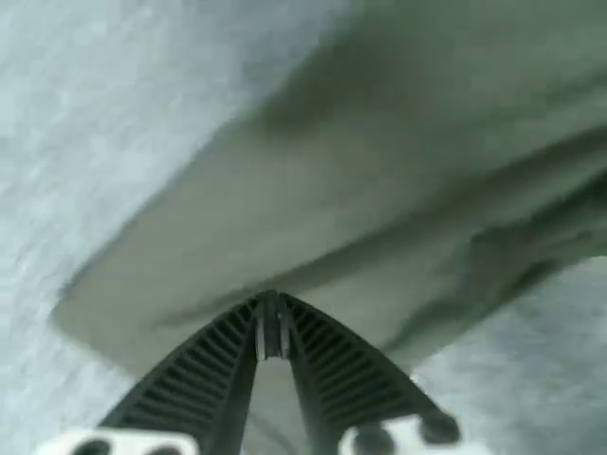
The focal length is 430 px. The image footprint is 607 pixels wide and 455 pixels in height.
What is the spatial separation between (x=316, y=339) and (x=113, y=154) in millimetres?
130

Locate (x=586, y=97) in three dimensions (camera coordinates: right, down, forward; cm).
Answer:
(11.1, -4.8, 16.4)

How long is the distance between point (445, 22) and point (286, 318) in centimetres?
12.4

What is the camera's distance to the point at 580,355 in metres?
0.197

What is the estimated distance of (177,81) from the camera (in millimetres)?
175

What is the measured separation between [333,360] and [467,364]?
12.7 cm

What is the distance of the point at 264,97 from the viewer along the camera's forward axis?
0.178 meters

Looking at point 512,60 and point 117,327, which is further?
point 117,327

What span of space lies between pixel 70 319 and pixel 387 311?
161 millimetres

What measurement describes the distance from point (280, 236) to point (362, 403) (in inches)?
4.45

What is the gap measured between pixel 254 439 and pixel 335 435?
0.179 metres

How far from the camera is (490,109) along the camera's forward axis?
0.560ft

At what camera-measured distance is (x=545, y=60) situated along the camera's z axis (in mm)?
161

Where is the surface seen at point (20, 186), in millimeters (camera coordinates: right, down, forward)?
(-125, -16, 197)

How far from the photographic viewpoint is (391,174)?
0.184 m

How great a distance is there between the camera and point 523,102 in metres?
0.168

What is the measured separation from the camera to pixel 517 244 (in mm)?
186

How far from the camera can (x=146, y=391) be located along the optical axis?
3.52 inches

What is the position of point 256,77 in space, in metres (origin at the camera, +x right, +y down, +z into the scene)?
(-0.015, -0.058, 0.172)
